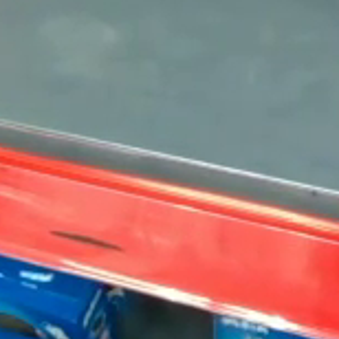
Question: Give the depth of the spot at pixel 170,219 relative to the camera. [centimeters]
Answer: roughly 22.7 centimeters

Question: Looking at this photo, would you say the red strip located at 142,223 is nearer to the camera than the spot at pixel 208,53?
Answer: yes

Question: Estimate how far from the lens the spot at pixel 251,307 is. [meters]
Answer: roughly 0.229 meters

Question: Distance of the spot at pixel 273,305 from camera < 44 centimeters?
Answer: yes

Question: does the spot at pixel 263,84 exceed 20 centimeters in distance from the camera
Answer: yes

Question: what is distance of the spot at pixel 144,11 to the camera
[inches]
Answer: roughly 11.8 inches

